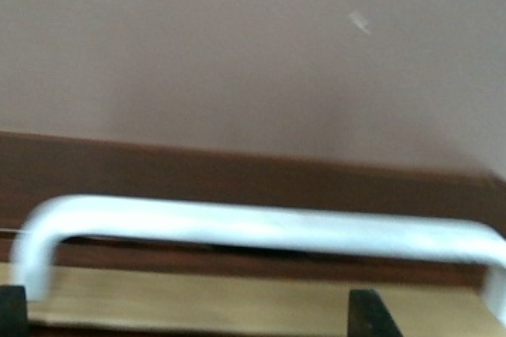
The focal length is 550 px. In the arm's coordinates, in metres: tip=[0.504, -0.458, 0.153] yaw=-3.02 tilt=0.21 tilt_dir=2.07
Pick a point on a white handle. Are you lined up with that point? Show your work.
White handle: pixel (65, 217)
Where the gripper would land: (186, 285)
Error right in the picture ≈ -0.036 m
Error up in the picture ≈ 0.028 m
Picture right, in the arm's axes = (cos(yaw), sin(yaw)) = (cos(-3.02), sin(-3.02)) = (-0.993, -0.121)
Picture up, in the arm's axes = (-sin(yaw), cos(yaw)) = (0.121, -0.993)
Move = error right × picture right + error up × picture up = -0.036 × (-0.993, -0.121) + 0.028 × (0.121, -0.993) = (0.039, -0.023) m
Goal = tip + move = (0.504, -0.458) + (0.039, -0.023) = (0.543, -0.481) m
Length of the move = √(0.039² + (-0.023)²) = 0.045 m
Lined up (within 0.02 m)? 0.045 ≥ 0.02, so no
